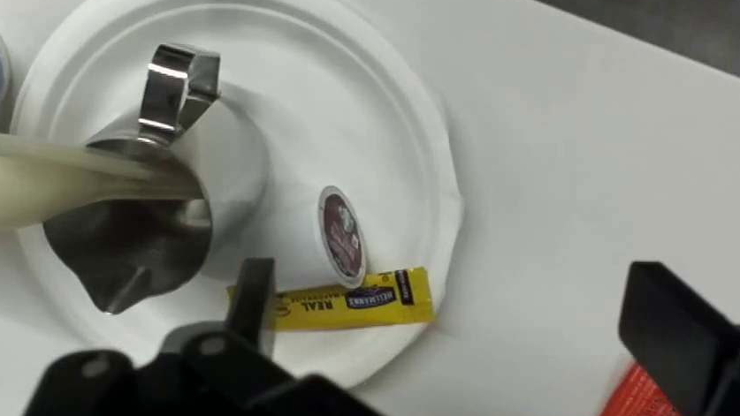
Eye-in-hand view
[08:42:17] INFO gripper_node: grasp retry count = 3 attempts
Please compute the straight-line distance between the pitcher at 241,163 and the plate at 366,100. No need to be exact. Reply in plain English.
The pitcher at 241,163 and the plate at 366,100 sit about 7 centimetres from each other.

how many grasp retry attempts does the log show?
the log shows 3 attempts.

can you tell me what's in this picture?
a white plate on a pale surface holds a shiny metal jug, a small pod and a condiment packet, with black gripper parts at the edges and a bit of something red in the corner.

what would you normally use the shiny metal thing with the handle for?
holding and pouring liquids

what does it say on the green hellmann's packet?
the hellmann's packet is actually yellow, and it says real mayonnaise.

